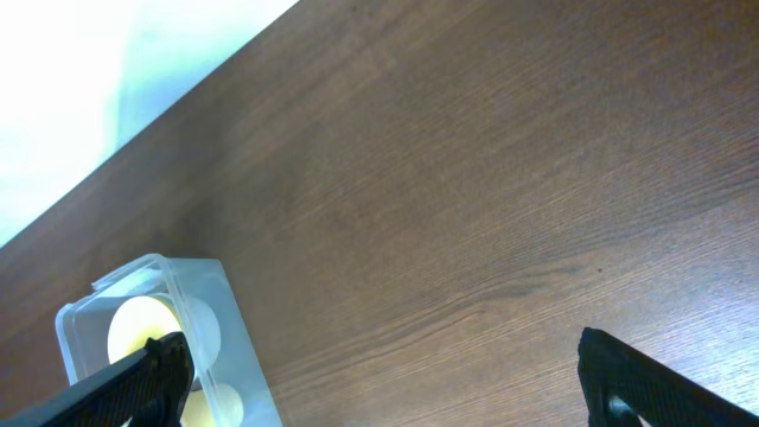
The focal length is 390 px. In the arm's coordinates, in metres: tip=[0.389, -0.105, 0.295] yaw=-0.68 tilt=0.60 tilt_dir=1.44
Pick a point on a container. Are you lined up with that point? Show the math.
Container: pixel (185, 279)
Spot straight below the gripper: (481, 270)
Error right in the image ≈ -0.307 m
Error up in the image ≈ -0.014 m
Image right, in the arm's axes = (cos(yaw), sin(yaw)) = (cos(-0.68), sin(-0.68)) = (0.778, -0.629)
Image up, in the arm's axes = (-sin(yaw), cos(yaw)) = (0.629, 0.778)
Move = error right · image right + error up · image up = -0.307 · (0.778, -0.629) + (-0.014) · (0.629, 0.778) = (-0.248, 0.182) m
Goal = tip + move = (0.389, -0.105) + (-0.248, 0.182) = (0.141, 0.077) m
Length of the move = √((-0.248)² + 0.182²) = 0.308 m
Lined up (within 0.02 m)? 0.308 ≥ 0.02, so no
